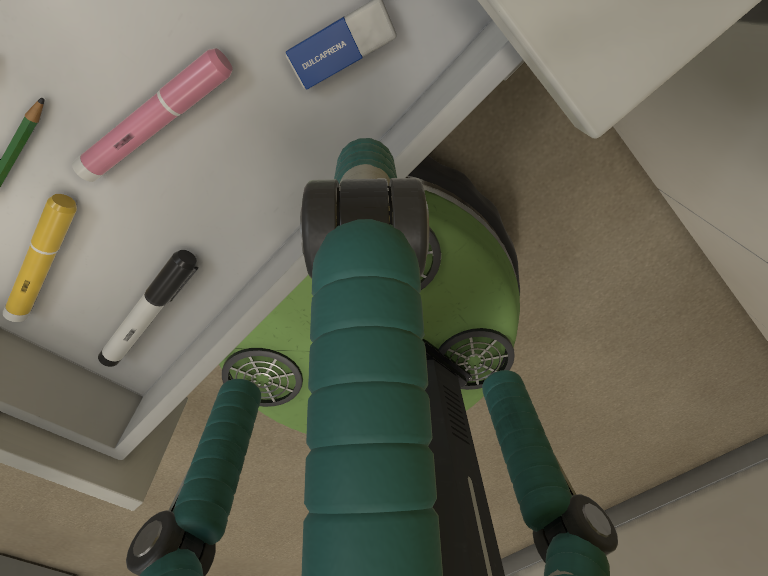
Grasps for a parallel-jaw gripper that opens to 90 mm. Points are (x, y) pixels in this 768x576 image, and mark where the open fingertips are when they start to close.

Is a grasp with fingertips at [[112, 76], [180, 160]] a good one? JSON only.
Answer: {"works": true}

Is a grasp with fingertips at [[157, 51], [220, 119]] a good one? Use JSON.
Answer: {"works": true}

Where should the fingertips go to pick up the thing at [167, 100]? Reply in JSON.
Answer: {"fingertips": [[127, 88], [176, 143]]}

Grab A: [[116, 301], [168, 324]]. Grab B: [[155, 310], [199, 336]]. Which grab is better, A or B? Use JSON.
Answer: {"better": "A", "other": "finger_hits_object"}

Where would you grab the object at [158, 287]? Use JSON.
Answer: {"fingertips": [[124, 294], [170, 320]]}

